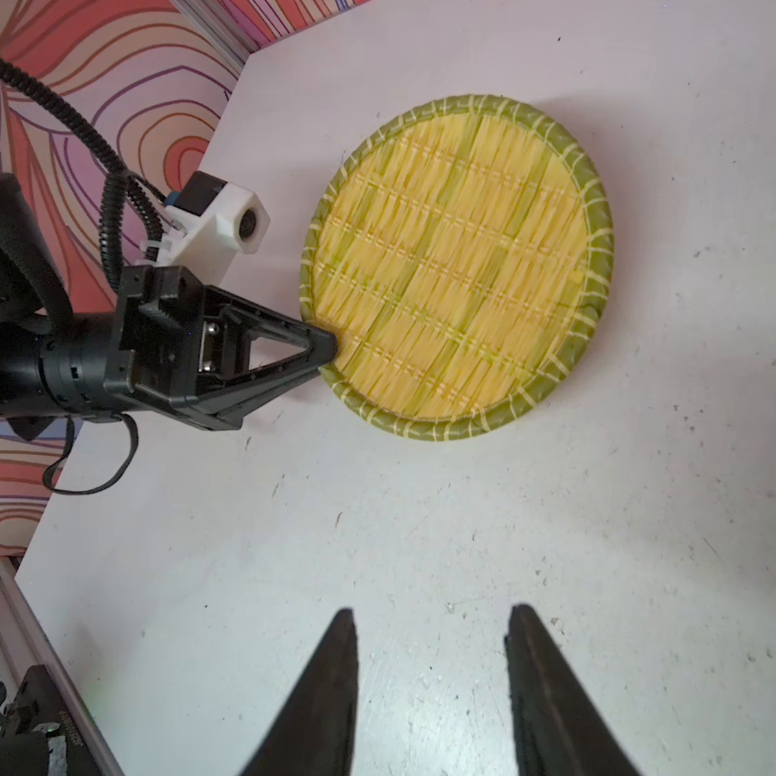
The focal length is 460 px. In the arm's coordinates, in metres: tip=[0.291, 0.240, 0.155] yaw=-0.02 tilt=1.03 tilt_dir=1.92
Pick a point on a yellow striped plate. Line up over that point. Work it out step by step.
Yellow striped plate: at (456, 264)
Going straight down, the gripper lands at: (606, 630)
Offset right in the image ≈ -0.049 m
Offset up in the image ≈ 0.178 m
Image right, in the arm's axes = (cos(yaw), sin(yaw)) = (cos(-0.02), sin(-0.02)) = (1.000, -0.020)
Image up, in the arm's axes = (-sin(yaw), cos(yaw)) = (0.020, 1.000)
Move = offset right · image right + offset up · image up = -0.049 · (1.000, -0.020) + 0.178 · (0.020, 1.000) = (-0.045, 0.179) m
Target = tip + move = (0.291, 0.240) + (-0.045, 0.179) = (0.246, 0.419) m
Length of the move = √((-0.045)² + 0.179²) = 0.185 m
Lined up before the move (within 0.02 m)? 0.185 ≥ 0.02, so no
